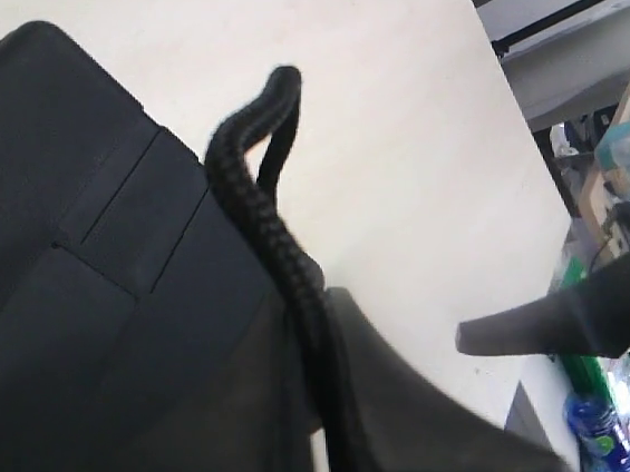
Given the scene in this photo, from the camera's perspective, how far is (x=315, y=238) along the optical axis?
43.7 cm

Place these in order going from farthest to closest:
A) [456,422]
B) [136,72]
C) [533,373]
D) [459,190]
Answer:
[533,373], [459,190], [136,72], [456,422]

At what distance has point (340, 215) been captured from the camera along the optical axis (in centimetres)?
46.8

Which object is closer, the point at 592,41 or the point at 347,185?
the point at 347,185

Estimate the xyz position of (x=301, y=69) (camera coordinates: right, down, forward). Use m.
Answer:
(-0.012, -0.146, 0.476)

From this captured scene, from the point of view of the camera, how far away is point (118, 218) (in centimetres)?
24.7

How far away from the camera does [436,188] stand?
60.1 centimetres

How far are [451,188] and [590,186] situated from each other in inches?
25.05

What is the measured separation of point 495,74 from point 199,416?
0.834 meters

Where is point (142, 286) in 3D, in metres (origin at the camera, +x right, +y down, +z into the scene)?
(-0.078, 0.023, 0.249)

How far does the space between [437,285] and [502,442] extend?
507 millimetres

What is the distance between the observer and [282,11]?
0.474 metres

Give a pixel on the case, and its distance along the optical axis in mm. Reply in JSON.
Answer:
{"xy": [52, 246], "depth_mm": 225}

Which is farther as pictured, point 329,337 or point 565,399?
point 565,399

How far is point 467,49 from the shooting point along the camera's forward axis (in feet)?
2.479

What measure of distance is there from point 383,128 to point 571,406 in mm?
756

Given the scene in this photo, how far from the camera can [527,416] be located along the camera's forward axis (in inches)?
36.51

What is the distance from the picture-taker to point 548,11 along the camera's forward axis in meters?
0.945

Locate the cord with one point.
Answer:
[258,200]
